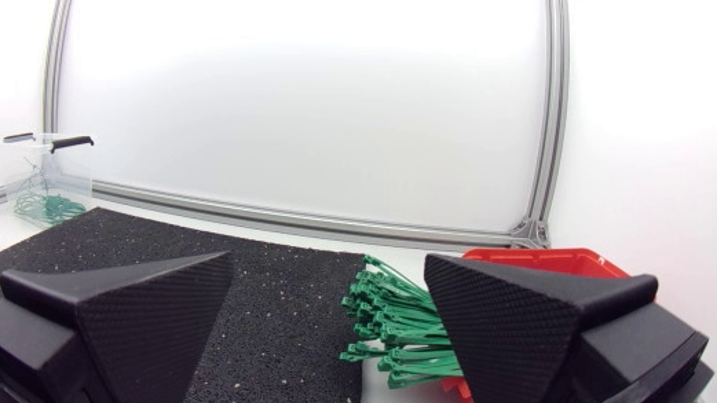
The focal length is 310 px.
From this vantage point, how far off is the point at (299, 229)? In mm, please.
It's about 613 mm away.
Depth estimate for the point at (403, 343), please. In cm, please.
Somewhere near 22.6 cm.
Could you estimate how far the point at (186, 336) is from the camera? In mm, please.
Somewhere near 69 mm.
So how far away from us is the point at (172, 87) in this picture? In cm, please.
It's 57.8 cm away.
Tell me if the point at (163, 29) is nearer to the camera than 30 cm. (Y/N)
N
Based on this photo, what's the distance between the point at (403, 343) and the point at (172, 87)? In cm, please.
approx 67.7 cm
